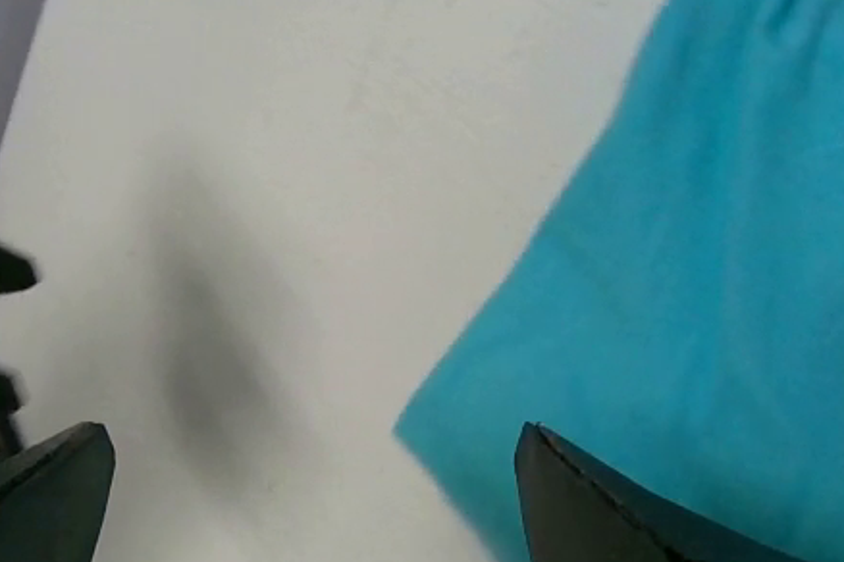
Prompt: Is the turquoise cloth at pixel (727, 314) within 2 inches of the gripper's line of approach?
A: No B: Yes
Response: A

Prompt: Camera-to-turquoise cloth range?
A: 5 inches B: 3 inches C: 8 inches
Response: C

